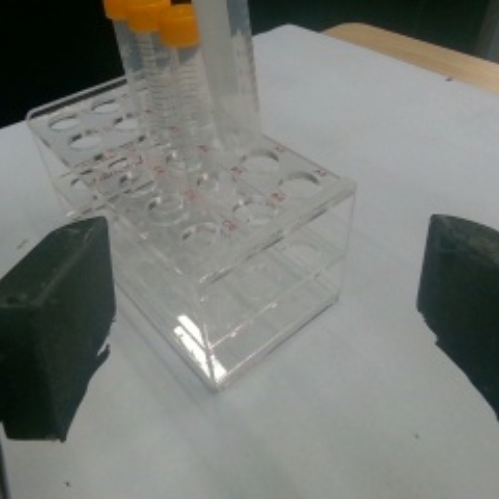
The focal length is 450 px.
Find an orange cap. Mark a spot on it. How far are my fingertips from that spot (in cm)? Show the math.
Where the fingertips would meet: pixel (270, 275), depth ≈ 11.2 cm
Orange cap: pixel (177, 25), depth ≈ 18.3 cm
Ahead = object depth - fingertip depth = 18.3 - 11.2 = 7.1 cm
Right of the fingertips ≈ -3.2 cm
Down from the fingertips ≈ -9.7 cm
Straight-line distance = sqrt(ahead^2 + right^2 + down^2) = sqrt(7.1^2 + (-3.2)^2 + (-9.7)^2) = 12.4 cm
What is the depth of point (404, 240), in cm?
25.4
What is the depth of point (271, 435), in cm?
18.1
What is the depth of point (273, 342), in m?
0.21
